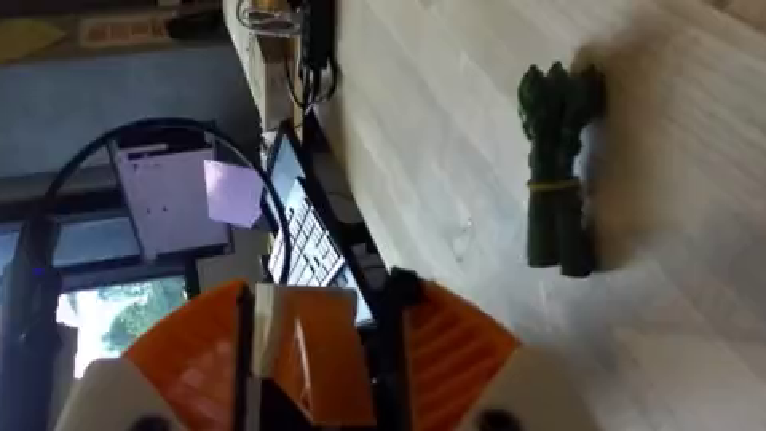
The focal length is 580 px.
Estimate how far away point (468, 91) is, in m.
0.396
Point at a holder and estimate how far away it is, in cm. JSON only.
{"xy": [304, 342], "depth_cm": 19.4}
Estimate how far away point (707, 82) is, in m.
0.218
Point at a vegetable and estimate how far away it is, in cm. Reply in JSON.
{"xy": [556, 160], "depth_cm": 28.2}
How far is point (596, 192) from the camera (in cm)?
28.3
